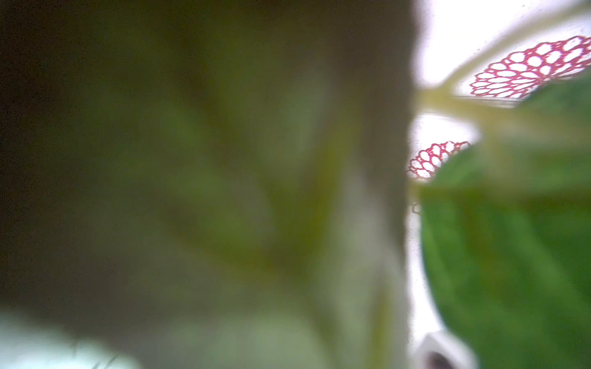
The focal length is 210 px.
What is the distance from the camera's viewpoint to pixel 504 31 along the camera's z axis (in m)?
0.326

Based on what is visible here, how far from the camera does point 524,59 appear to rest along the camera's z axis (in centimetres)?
36.4

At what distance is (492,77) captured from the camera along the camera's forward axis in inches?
16.21
